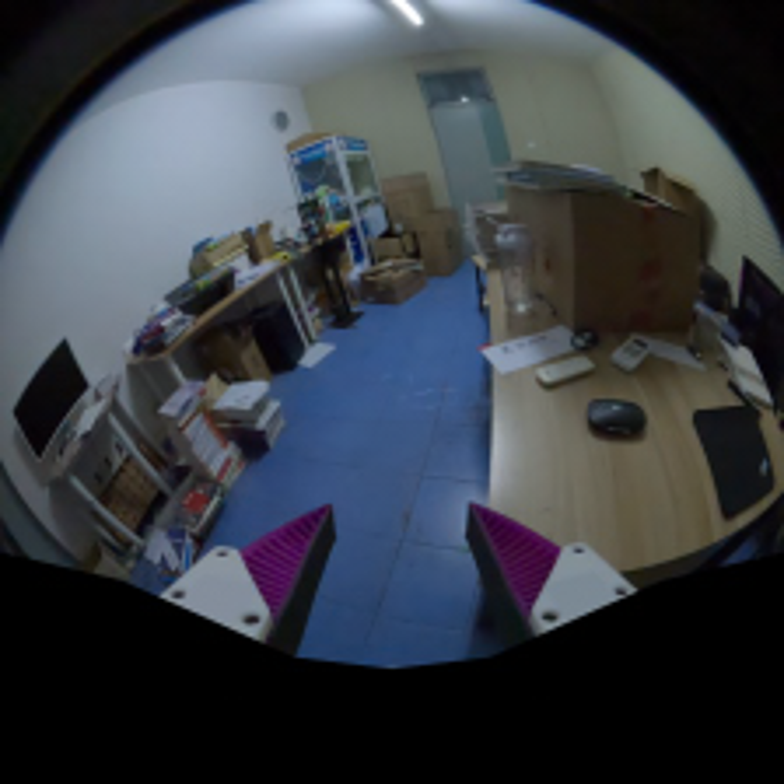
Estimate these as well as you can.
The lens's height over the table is 33 cm.
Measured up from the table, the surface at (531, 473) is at 0 cm.
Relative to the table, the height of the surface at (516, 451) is 0 cm.
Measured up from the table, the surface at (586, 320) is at 3 cm.
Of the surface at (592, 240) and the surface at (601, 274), the surface at (592, 240) is higher.
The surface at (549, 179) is 32 cm above the table.
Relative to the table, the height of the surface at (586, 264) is 15 cm.
